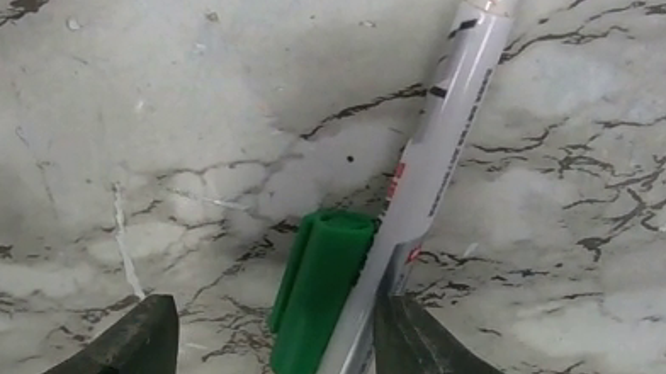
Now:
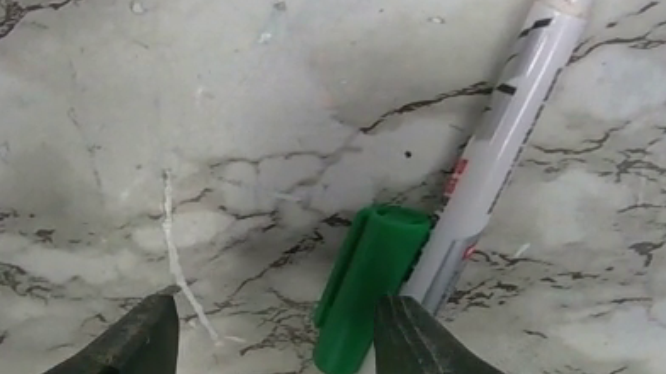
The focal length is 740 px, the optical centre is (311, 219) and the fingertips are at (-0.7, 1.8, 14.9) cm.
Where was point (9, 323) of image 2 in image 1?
out of view
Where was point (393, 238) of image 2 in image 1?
[338, 244]
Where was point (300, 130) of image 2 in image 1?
[242, 138]
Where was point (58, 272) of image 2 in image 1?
[20, 287]
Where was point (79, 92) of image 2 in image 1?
[24, 110]
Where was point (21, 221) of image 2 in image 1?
out of view
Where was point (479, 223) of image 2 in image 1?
[423, 225]
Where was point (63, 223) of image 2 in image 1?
[20, 239]
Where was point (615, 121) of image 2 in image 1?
[554, 118]
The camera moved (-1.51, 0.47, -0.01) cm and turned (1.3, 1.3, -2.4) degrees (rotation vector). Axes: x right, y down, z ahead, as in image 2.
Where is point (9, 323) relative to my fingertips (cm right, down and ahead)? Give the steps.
Match in image 1: out of view, so can't triangulate
Depth ≈ 18.8 cm
Right of the camera = (x − centre x) × depth / focal length = (9 − 311) × 18.8 / 740 = -7.7 cm
Down from the camera = (y − centre y) × depth / focal length = (323 − 219) × 18.8 / 740 = 2.6 cm
Offset = (right, down, depth) − fingertips = (-7.7, 2.6, 18.8) − (-0.7, 1.8, 14.9) = (-7.0, 0.8, 3.9) cm
Between the fingers? no
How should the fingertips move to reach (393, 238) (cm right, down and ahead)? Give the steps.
Match in image 1: (338, 244)
Lens distortion: small
Without the rotation = (338, 244) rotated by (-1.3, -1.3, 2.4) degrees = (320, 262)
Parallax in x = 320 − 393 = -73 px
Pixels from centre = 320 − 311 = 9 px
Depth = (focal length × move right − pixels from centre × move ahead) / parallax = (740 × (-1.51) − 9 × (-0.01)) / (-73) = (-1117.4 − (-0.09)) / (-73) = -1117.31 / (-73) = 15.3 cm
Right of the camera = (x − centre x) × depth / focal length = (393 − 311) × 15.3 / 740 = 1.7 cm
Down from the camera = (y − centre y) × depth / focal length = (238 − 219) × 15.3 / 740 = 0.4 cm
Offset = (right, down, depth) − fingertips = (1.7, 0.4, 15.3) − (-0.7, 1.8, 14.9) = (2.4, -1.4, 0.4) cm
Between the fingers? maybe
